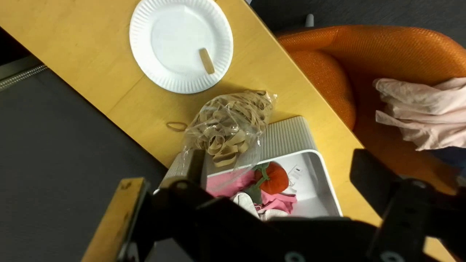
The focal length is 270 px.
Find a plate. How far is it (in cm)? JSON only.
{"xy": [177, 26], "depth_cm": 56.2}
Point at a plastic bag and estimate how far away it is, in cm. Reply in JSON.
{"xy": [225, 130], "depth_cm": 47.6}
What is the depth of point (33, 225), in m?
0.516
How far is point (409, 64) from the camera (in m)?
0.570
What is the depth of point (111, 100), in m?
0.679
